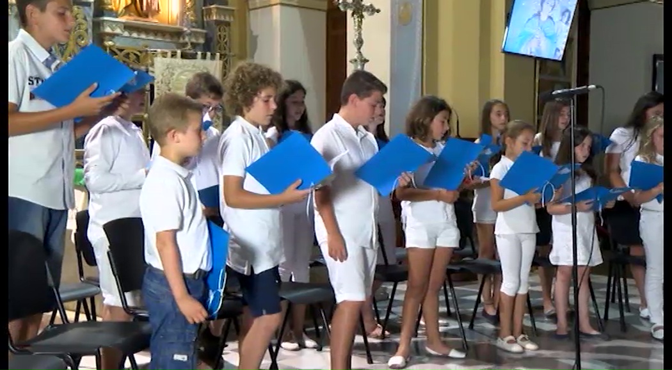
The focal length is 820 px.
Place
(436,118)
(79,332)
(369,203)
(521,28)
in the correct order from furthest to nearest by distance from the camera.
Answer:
1. (521,28)
2. (436,118)
3. (369,203)
4. (79,332)

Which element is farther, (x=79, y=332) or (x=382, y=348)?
(x=382, y=348)

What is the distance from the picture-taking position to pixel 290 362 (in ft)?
11.8

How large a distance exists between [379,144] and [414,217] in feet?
2.25

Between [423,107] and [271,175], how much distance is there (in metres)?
1.16

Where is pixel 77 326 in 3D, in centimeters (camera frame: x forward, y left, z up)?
(248, 78, -43)

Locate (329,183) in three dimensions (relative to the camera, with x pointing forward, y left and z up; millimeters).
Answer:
(2781, 23, 5)

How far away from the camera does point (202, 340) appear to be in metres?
3.60

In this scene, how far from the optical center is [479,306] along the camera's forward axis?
4.96 metres

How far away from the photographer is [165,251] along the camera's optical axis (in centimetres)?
229

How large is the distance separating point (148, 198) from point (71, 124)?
299 mm

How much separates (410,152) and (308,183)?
1.38 ft

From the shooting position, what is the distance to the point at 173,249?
2.29m

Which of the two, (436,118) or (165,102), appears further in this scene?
(436,118)

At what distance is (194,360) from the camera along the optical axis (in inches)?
94.2

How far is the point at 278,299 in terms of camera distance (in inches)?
107

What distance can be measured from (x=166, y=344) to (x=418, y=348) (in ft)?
5.83

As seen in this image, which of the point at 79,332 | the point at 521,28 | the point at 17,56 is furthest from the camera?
the point at 521,28

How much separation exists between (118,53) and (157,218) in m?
5.80

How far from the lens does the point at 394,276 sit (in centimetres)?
377

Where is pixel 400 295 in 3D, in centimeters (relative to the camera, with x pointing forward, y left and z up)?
(527, -42, -71)

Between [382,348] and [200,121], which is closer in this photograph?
[200,121]

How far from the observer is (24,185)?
206 centimetres
